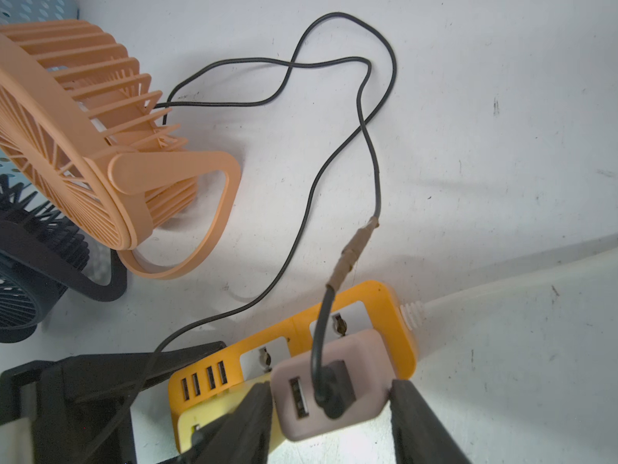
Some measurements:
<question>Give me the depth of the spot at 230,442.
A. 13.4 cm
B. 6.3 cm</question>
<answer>B</answer>
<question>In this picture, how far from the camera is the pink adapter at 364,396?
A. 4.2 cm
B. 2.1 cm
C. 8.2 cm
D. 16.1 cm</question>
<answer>C</answer>
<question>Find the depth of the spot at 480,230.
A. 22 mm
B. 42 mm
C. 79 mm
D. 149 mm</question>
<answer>D</answer>
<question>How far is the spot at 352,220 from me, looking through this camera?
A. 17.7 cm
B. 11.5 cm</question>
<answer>A</answer>
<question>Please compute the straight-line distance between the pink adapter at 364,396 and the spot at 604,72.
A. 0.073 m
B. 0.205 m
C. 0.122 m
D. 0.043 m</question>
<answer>B</answer>
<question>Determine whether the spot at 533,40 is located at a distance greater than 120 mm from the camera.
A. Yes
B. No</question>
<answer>A</answer>
